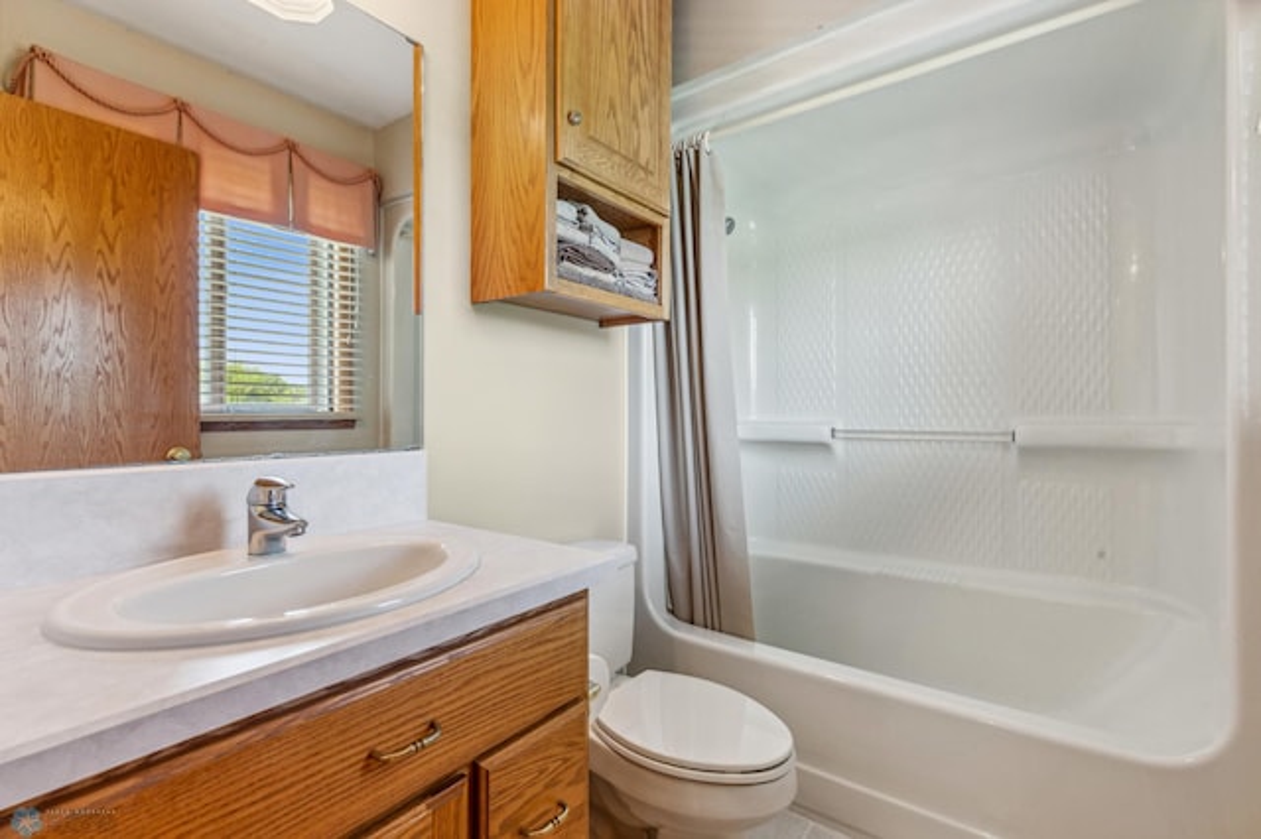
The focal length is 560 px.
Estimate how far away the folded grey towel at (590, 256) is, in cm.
138.7
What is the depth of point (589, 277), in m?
1.382
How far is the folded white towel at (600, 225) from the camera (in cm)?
142.0
